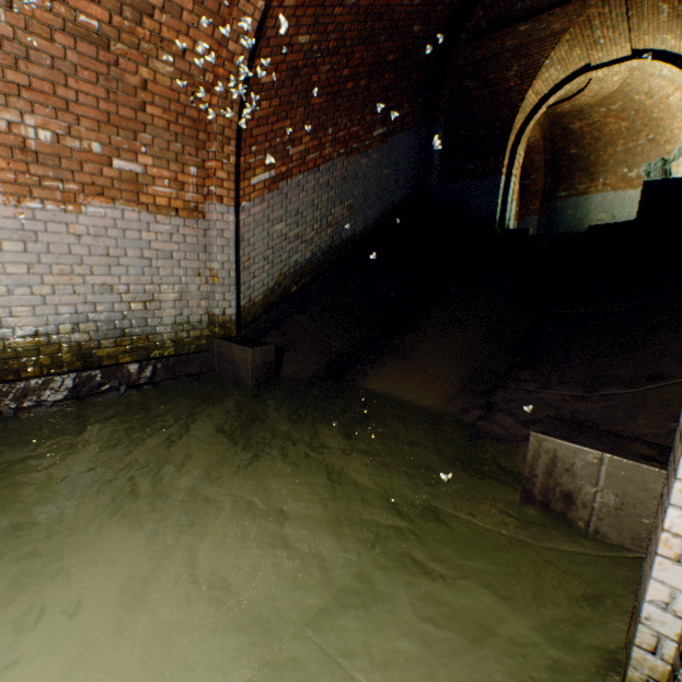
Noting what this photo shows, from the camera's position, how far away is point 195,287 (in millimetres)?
4179

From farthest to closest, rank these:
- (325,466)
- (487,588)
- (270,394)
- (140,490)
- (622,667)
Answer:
(270,394) → (325,466) → (140,490) → (487,588) → (622,667)

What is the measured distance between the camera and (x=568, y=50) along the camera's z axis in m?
8.76

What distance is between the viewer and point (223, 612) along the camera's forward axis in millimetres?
1808

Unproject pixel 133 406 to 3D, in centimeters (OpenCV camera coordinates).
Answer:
(-208, 66, 347)

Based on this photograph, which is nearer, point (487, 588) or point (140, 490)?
point (487, 588)

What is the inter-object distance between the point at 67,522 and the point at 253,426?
1.65 m

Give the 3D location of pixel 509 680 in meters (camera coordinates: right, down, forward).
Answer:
(0.65, 1.30, 1.35)

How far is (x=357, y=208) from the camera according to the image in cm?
614

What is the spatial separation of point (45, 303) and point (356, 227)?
4.56 meters

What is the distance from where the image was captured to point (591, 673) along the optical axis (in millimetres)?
1291

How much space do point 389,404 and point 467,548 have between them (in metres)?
1.70

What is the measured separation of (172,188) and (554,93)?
444 inches

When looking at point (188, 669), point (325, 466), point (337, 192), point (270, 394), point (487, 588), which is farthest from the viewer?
point (337, 192)

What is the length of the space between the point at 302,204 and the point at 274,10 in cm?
209

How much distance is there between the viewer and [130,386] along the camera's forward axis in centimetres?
367

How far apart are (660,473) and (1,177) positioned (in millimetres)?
4807

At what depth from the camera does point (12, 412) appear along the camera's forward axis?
115 inches

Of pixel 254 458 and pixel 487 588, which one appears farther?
pixel 254 458

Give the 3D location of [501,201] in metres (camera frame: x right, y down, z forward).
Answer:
(5.09, -4.40, 11.17)

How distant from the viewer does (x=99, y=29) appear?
2921mm

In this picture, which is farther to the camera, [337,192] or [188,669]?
[337,192]

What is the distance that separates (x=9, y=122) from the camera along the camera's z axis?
277cm
